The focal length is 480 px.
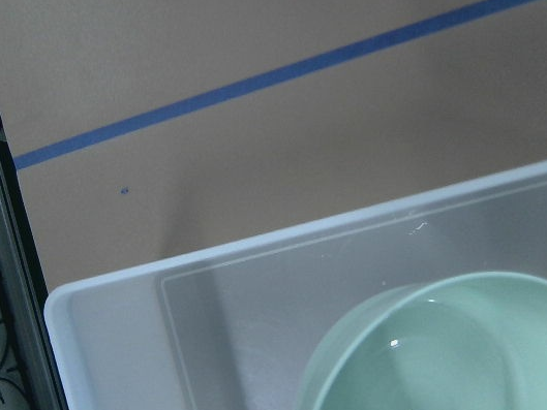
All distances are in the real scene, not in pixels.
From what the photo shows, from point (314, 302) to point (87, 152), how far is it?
189 millimetres

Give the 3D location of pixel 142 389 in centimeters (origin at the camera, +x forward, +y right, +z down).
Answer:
(32.5, -8.9, 12.5)

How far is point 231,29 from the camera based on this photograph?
0.31 meters

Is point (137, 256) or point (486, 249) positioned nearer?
point (486, 249)

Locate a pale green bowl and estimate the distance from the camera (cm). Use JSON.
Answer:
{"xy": [451, 358], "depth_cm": 22.3}

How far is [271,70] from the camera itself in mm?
302

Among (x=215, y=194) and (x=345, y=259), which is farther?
(x=215, y=194)

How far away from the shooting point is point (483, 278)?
19.6 centimetres

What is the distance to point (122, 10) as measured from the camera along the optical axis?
33.1 centimetres

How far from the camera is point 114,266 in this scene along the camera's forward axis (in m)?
0.33

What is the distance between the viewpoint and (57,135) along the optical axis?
0.34 m

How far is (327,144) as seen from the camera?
0.29 metres

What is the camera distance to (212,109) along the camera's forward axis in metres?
0.31

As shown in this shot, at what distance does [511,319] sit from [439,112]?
0.12 meters

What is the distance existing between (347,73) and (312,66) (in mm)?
22

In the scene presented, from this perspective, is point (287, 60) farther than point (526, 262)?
Yes

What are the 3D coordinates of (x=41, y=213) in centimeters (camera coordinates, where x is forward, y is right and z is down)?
(34.8, -16.9, 0.6)

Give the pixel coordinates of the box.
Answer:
[89, 303]

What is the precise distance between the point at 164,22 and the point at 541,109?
238 mm
